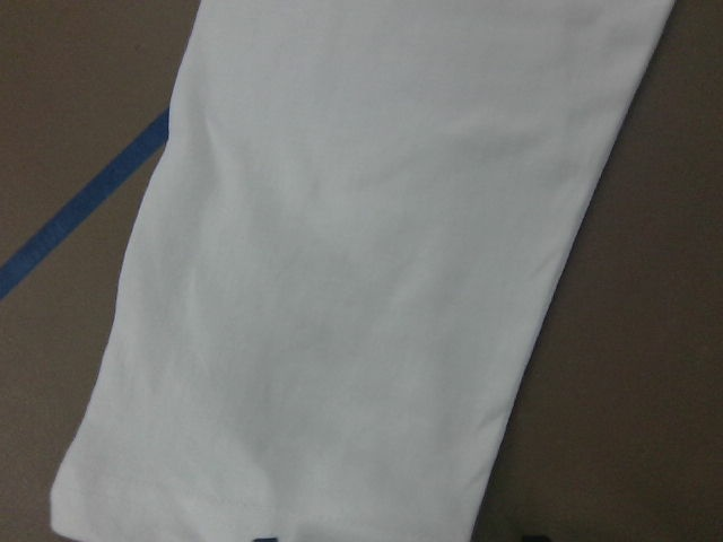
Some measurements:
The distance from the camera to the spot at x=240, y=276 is 17 centimeters.
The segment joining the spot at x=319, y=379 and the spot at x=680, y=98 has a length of 15 centimeters.
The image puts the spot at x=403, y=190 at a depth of 17 centimeters.
